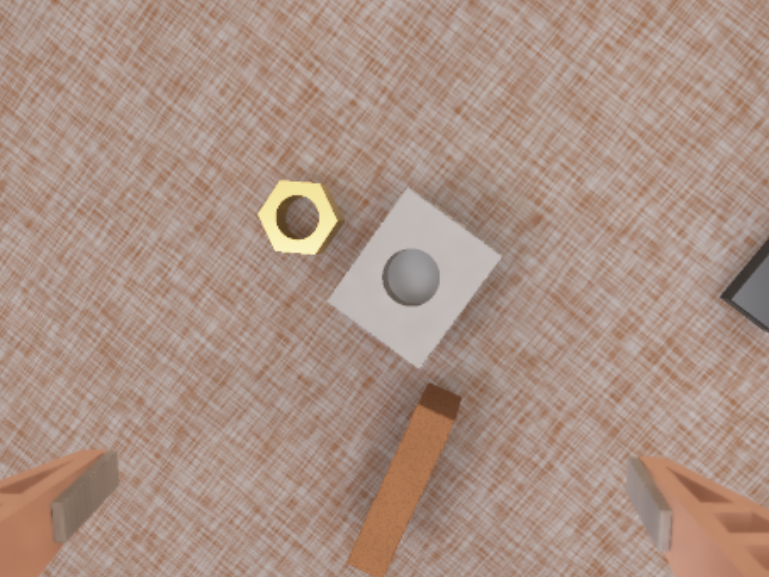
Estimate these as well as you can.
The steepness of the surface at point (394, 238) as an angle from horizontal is 0 deg.
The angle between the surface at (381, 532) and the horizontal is 0 deg.
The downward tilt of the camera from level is 80 deg.
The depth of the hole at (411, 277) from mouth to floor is 2 centimeters.
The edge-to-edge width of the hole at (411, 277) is 3 centimeters.
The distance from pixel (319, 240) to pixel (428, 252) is 8 centimeters.
